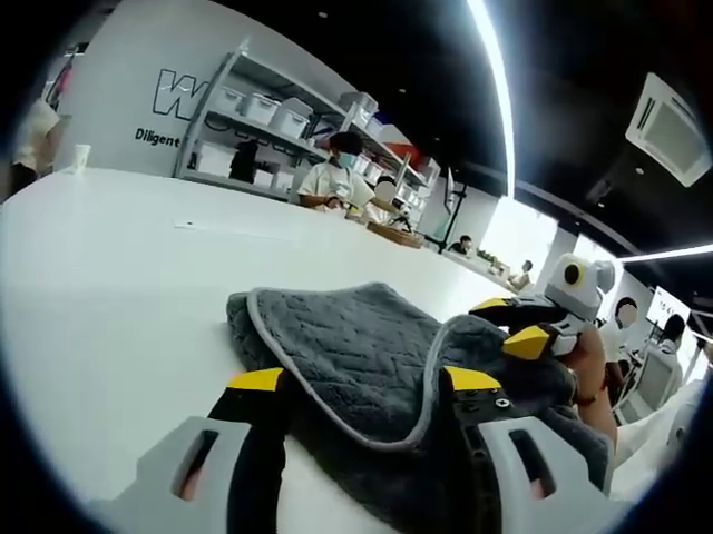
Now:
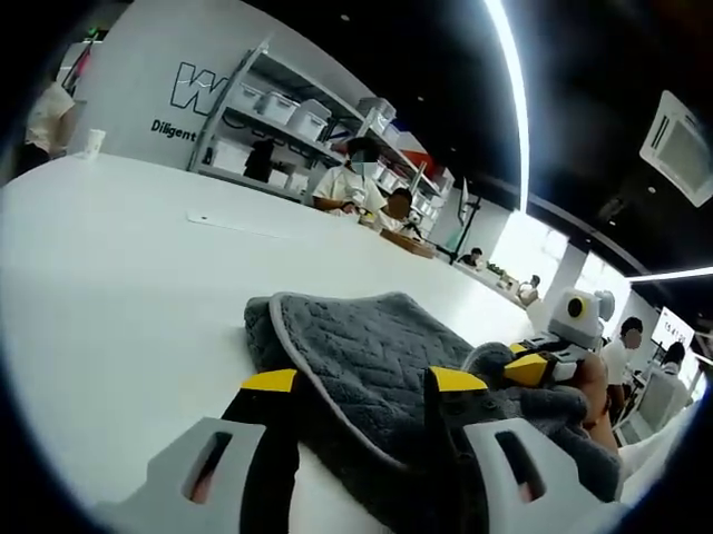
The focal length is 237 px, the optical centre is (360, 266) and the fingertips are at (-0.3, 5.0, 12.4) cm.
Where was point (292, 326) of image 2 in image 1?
[267, 316]
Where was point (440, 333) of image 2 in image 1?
[419, 319]
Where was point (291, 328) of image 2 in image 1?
[266, 318]
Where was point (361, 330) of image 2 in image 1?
[337, 320]
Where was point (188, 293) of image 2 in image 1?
[175, 293]
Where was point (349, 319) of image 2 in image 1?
[325, 310]
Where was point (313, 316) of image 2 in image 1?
[290, 308]
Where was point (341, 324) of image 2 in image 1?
[317, 314]
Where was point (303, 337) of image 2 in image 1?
[279, 327]
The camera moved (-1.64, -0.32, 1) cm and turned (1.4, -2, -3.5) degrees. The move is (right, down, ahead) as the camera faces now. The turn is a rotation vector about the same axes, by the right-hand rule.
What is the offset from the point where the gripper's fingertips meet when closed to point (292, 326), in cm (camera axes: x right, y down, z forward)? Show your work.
Same point in image 1: (267, 316)
Lens distortion: too large to triangulate
Depth ≈ 13.7 cm
Right of the camera ≈ -4.2 cm
Down from the camera ≈ 3.7 cm
Offset = (right, down, depth) - fingertips = (-4.2, 3.7, 13.7) - (-0.3, 5.0, 12.4) = (-3.9, -1.3, 1.3) cm
Is that point where the fingertips would close? maybe
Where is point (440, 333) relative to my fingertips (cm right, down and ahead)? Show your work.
Same point in image 1: (419, 319)
Lens distortion: too large to triangulate
Depth ≈ 25.6 cm
Right of the camera ≈ 9.3 cm
Down from the camera ≈ 7.8 cm
Offset = (right, down, depth) - fingertips = (9.3, 7.8, 25.6) - (-0.3, 5.0, 12.4) = (9.6, 2.8, 13.2) cm
Is that point where the fingertips would close? no
